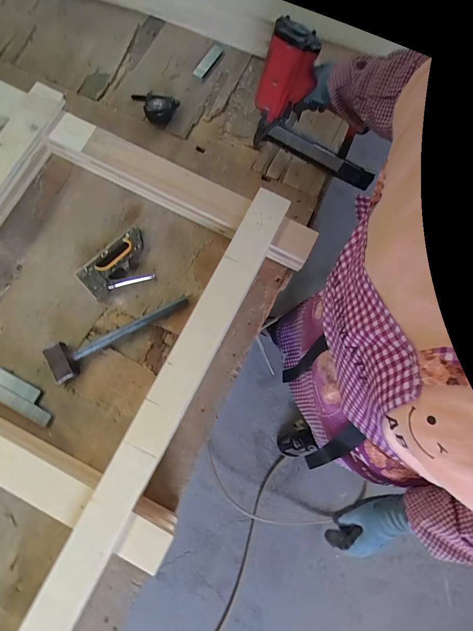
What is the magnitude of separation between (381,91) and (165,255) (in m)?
0.509

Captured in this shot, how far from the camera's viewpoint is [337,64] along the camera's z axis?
1.873ft

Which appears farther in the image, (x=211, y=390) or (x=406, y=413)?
(x=211, y=390)

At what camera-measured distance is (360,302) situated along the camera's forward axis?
1.048 feet

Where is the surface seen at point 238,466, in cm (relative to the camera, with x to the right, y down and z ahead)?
(0.9, 58.3, 124.7)

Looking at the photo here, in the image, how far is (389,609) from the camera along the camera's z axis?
3.808ft

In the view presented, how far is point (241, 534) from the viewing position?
119.5 cm

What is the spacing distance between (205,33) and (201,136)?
1.197ft

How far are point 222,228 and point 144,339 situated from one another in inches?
11.89

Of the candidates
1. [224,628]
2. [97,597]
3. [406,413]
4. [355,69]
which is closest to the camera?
[406,413]

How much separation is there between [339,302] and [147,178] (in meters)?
0.529

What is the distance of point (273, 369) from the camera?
1.352 m

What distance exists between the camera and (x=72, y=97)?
0.782m

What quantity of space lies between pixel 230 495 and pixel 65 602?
2.502ft

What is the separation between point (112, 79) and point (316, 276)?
1041mm

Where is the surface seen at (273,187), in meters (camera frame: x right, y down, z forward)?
(0.091, -0.315, 0.793)

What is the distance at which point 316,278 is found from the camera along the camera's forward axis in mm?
1488

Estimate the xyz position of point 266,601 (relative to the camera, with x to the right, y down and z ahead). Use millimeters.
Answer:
(106, 1020, 1150)

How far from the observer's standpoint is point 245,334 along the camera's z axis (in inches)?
28.36

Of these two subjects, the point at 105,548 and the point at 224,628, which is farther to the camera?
the point at 224,628

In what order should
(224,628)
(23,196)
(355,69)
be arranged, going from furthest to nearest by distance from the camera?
(224,628)
(23,196)
(355,69)

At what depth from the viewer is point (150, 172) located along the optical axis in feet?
2.260

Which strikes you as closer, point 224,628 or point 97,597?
point 97,597
